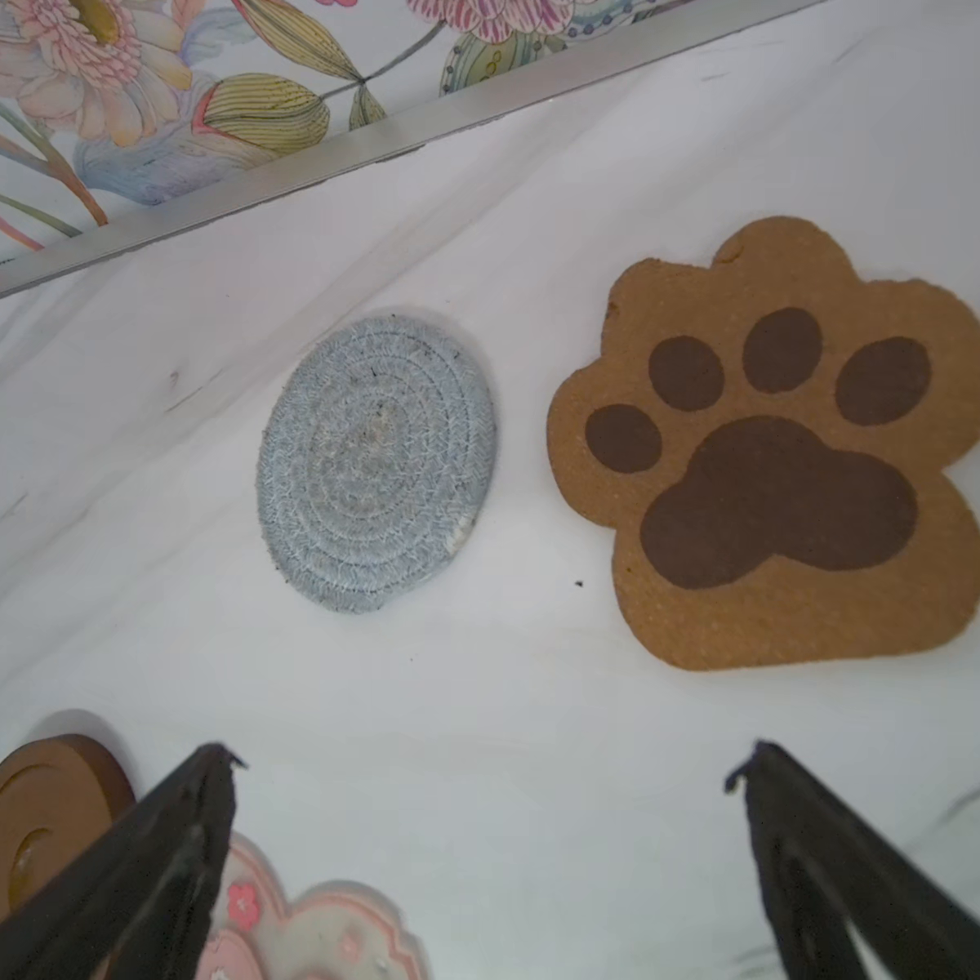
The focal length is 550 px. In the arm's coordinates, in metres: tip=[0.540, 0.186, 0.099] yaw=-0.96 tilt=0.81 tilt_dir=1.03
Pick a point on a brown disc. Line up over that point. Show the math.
Brown disc: pixel (54, 798)
Where the gripper would land: (584, 706)
Error right in the image ~ -0.231 m
Error up in the image ~ -0.044 m
Image right, in the arm's axes = (cos(yaw), sin(yaw)) = (cos(-0.96), sin(-0.96)) = (0.574, -0.819)
Image up, in the arm's axes = (-sin(yaw), cos(yaw)) = (0.819, 0.574)
Move = error right * image right + error up * image up = -0.231 * (0.574, -0.819) + (-0.044) * (0.819, 0.574) = (-0.169, 0.164) m
Target = tip + move = (0.540, 0.186) + (-0.169, 0.164) = (0.371, 0.350) m
Length of the move = sqrt((-0.169)**2 + 0.164**2) = 0.235 m
Lined up already (within 0.02 m)? 0.235 >= 0.02, so no
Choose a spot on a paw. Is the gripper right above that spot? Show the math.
Paw: pixel (772, 413)
Where the gripper would land: (584, 706)
Error right in the image ~ 0.062 m
Error up in the image ~ 0.078 m
Image right, in the arm's axes = (cos(yaw), sin(yaw)) = (cos(-0.96), sin(-0.96)) = (0.574, -0.819)
Image up, in the arm's axes = (-sin(yaw), cos(yaw)) = (0.819, 0.574)
Move = error right * image right + error up * image up = 0.062 * (0.574, -0.819) + 0.078 * (0.819, 0.574) = (0.099, -0.006) m
Target = tip + move = (0.540, 0.186) + (0.099, -0.006) = (0.639, 0.180) m
Length of the move = sqrt(0.099**2 + (-0.006)**2) = 0.099 m
Lined up (within 0.02 m)? 0.099 >= 0.02, so no
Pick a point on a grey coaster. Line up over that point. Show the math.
Grey coaster: pixel (380, 437)
Where the gripper would land: (584, 706)
Error right in the image ~ -0.074 m
Error up in the image ~ 0.090 m
Image right, in the arm's axes = (cos(yaw), sin(yaw)) = (cos(-0.96), sin(-0.96)) = (0.574, -0.819)
Image up, in the arm's axes = (-sin(yaw), cos(yaw)) = (0.819, 0.574)
Move = error right * image right + error up * image up = -0.074 * (0.574, -0.819) + 0.090 * (0.819, 0.574) = (0.031, 0.112) m
Target = tip + move = (0.540, 0.186) + (0.031, 0.112) = (0.571, 0.298) m
Length of the move = sqrt(0.031**2 + 0.112**2) = 0.116 m
Lined up already (within 0.02 m)? 0.116 >= 0.02, so no
